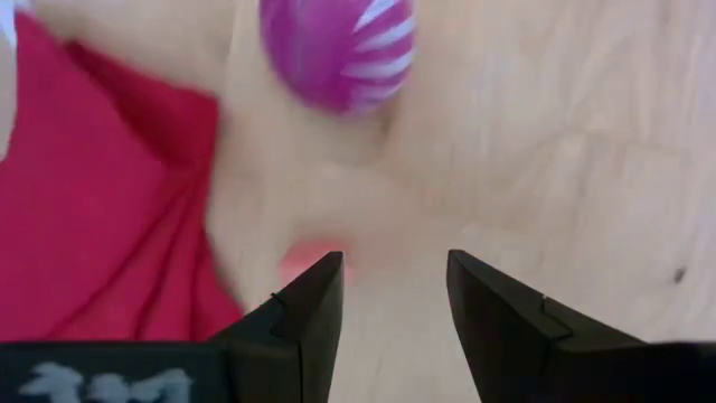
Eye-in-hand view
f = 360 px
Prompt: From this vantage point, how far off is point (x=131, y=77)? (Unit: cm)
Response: 13.4 cm

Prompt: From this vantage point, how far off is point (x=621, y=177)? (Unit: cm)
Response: 14.1 cm

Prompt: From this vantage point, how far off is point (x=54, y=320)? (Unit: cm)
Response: 16.3 cm

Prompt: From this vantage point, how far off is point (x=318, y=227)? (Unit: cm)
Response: 16.0 cm

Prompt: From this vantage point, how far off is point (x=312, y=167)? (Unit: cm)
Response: 15.7 cm

